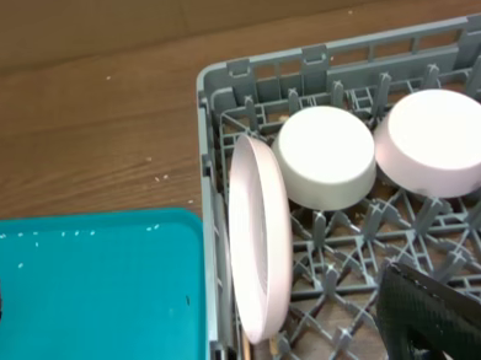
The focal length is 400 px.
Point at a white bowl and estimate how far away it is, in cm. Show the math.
Position in the image: (434, 134)
Edges: (436, 90), (436, 195)
Span in pixels = 195 − 90 = 105 px
True span ≈ 11.1 cm
Distance = focal length × true span / span in pixels = 400 × 11.1 / 105 = 42.3 cm
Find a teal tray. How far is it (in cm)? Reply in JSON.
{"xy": [101, 272], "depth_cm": 50.4}
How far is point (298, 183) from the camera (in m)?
0.415
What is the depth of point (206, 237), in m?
0.390
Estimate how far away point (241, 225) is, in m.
0.438
